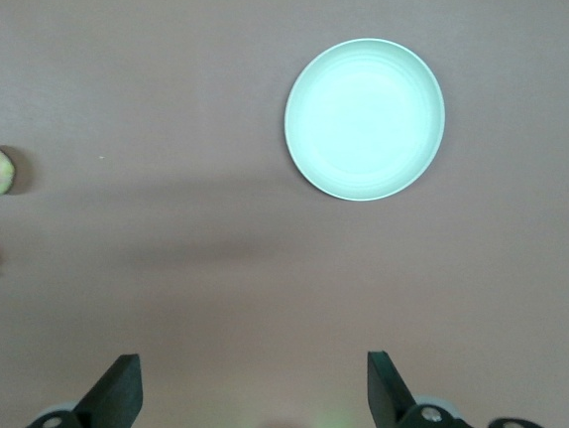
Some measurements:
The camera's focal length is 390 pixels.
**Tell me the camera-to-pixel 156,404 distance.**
Close to 27.5 inches.

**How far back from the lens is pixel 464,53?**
21.5 inches from the camera.

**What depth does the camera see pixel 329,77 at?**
About 21.7 inches.

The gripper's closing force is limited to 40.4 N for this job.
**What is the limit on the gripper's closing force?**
40.4 N

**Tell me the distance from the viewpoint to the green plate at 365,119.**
The green plate at 365,119 sits about 22.3 inches away.

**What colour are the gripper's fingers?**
Black

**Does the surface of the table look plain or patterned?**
Plain, no pattern

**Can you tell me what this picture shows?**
A pale mint-green round plate sits on a plain greyish-brown surface, with two black gripper fingers at the bottom and part of a pale green object at the left edge.

